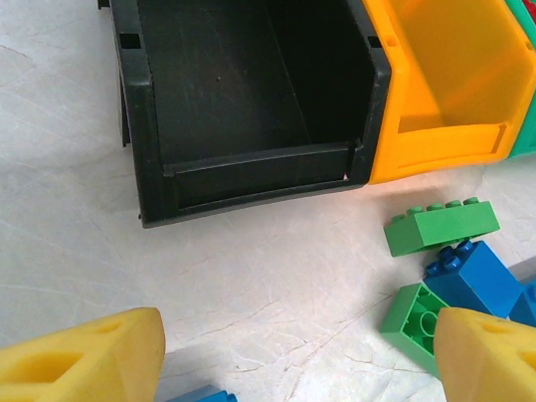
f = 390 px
how much do we shift the wrist sideways to center the fingers on the orange bin located at x=443, y=146
Round it.
9 centimetres right.
Along the tool's pointing axis, how far past the tip is the orange bin located at x=443, y=146? Round it.
15 centimetres.
Which way must you shift to be aligned with the black bin located at x=253, y=176: left or right?
Left.
please estimate depth for the black bin located at x=253, y=176
Round it.
18 centimetres.
